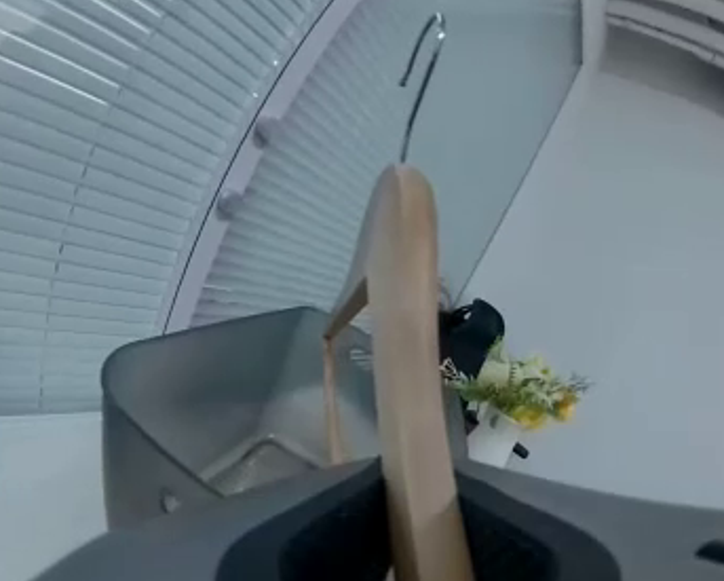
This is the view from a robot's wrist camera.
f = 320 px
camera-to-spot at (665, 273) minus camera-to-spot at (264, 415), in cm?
~56.0 cm
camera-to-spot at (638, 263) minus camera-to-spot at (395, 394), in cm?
~104.0 cm
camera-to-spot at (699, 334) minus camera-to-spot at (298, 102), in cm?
~53.1 cm
